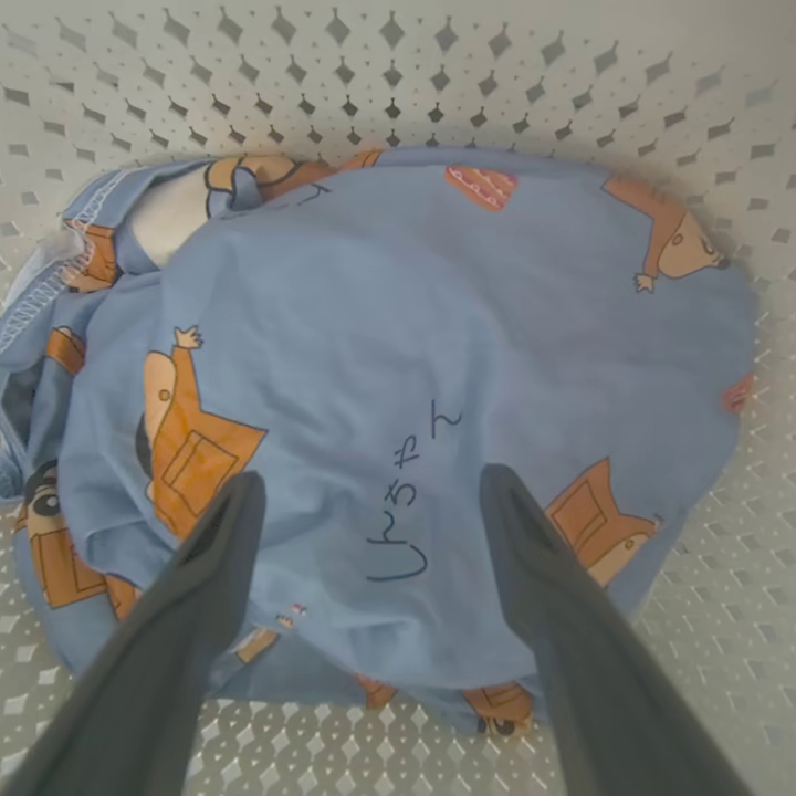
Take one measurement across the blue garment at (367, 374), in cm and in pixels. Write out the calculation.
Real size ~ 17.6 cm
Edge pixels: (322, 698), (399, 150)
Apparent size = sqrt((399 - 322)**2 + (698 - 150)**2) = 553 px
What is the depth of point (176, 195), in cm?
16.9
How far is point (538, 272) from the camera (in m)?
0.14
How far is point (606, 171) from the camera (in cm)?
15.0
